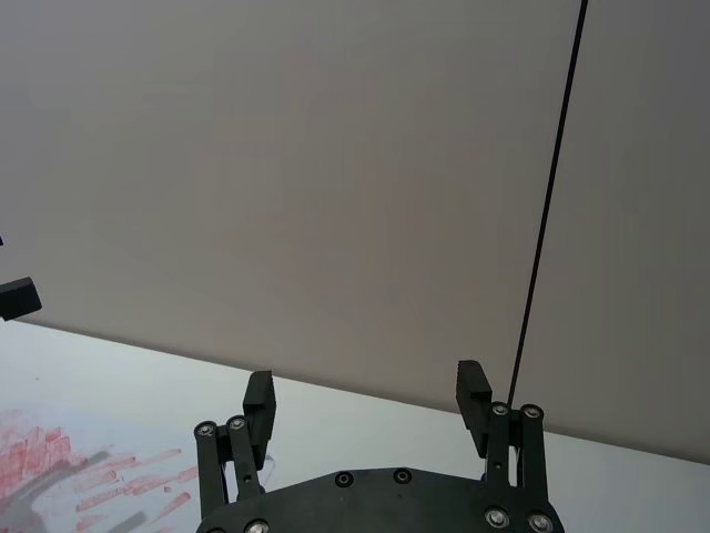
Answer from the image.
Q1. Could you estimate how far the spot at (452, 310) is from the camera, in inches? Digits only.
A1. 16.3

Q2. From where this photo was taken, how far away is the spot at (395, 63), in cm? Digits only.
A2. 34.6

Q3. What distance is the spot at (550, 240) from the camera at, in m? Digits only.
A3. 0.361

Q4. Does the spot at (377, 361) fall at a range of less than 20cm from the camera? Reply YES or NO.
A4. NO

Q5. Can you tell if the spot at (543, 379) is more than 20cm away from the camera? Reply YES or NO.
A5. YES

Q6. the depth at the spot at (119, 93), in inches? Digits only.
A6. 17.1

